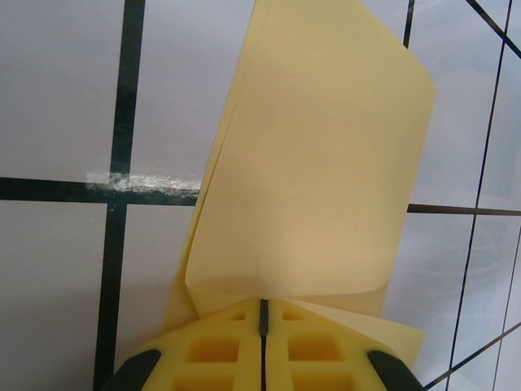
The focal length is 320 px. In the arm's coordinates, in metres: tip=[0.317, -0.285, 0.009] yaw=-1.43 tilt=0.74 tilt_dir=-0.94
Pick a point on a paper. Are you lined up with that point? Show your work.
Paper: pixel (317, 163)
Spot straight below the gripper: (258, 311)
Gap right in the image ~ 0.023 m
Gap up in the image ~ 0.043 m
Image right, in the arm's axes = (cos(yaw), sin(yaw)) = (cos(-1.43), sin(-1.43)) = (0.140, -0.990)
Image up, in the arm's axes = (-sin(yaw), cos(yaw)) = (0.990, 0.140)
Move = gap right * image right + gap up * image up = 0.023 * (0.140, -0.990) + 0.043 * (0.990, 0.140) = (0.046, -0.017) m
Target = tip + move = (0.317, -0.285) + (0.046, -0.017) = (0.363, -0.302) m
Distance to move = sqrt(0.046**2 + (-0.017)**2) = 0.049 m
Lined up (within 0.02 m)? 0.049 >= 0.02, so no
